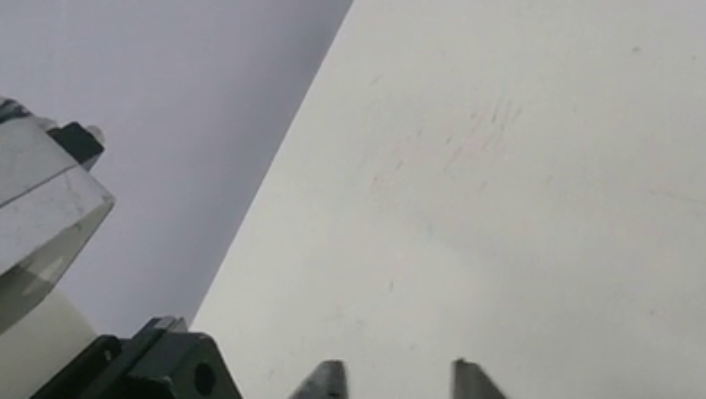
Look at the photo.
- the spot at pixel column 38, row 287 camera depth: 15.8 cm
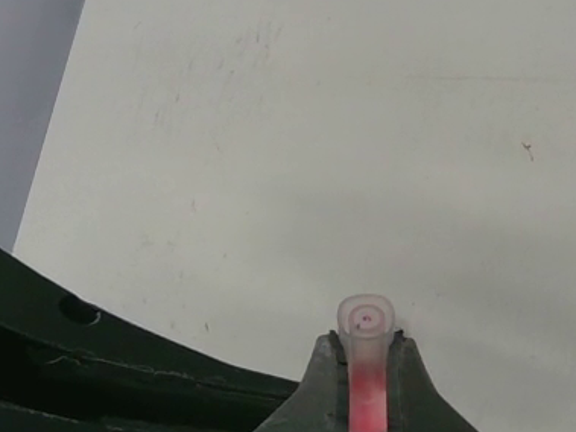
- the spot at pixel column 322, row 17 camera depth: 43.9 cm
